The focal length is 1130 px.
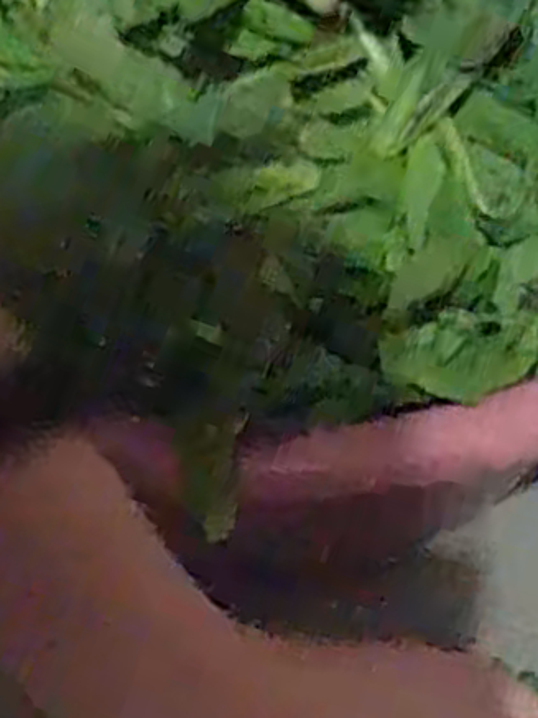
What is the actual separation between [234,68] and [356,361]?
0.348ft

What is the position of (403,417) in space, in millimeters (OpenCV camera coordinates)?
(44, 18, 370)

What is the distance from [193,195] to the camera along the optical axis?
36.3 centimetres

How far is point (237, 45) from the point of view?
0.370 meters

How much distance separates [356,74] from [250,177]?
2.67 inches

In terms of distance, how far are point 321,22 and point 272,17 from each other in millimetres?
22

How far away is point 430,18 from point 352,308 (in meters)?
0.116

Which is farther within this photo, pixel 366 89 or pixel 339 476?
pixel 366 89

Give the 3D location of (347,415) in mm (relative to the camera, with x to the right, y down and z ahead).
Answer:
(26, 18, 370)

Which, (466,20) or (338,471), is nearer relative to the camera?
(338,471)

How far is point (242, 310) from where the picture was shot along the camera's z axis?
36.7 centimetres

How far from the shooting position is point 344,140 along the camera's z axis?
40.1 centimetres

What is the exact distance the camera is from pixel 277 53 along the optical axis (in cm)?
37.9

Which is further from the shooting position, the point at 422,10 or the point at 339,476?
the point at 422,10

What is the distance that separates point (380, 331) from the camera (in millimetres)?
374

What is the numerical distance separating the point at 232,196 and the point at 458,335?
0.088 meters

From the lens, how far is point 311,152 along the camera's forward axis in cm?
39.3

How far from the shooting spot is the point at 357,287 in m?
0.376

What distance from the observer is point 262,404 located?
365 millimetres

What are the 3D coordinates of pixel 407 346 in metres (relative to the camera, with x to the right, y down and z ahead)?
(0.046, -0.004, 0.374)

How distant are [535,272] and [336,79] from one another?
103 mm
